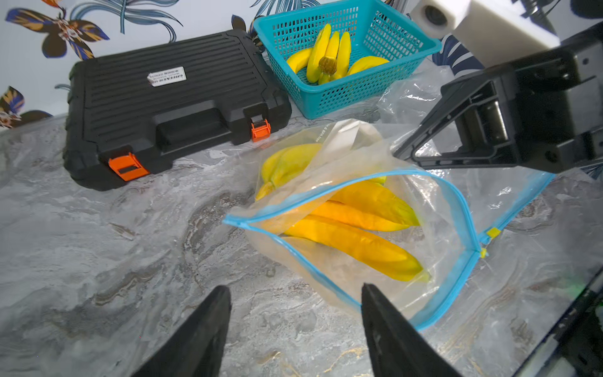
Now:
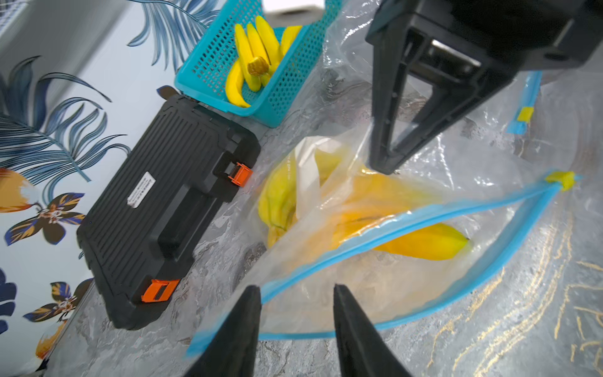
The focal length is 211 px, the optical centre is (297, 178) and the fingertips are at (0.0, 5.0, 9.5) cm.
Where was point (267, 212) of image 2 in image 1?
[271, 169]
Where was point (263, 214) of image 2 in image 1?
[265, 169]
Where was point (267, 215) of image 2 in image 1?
[269, 172]
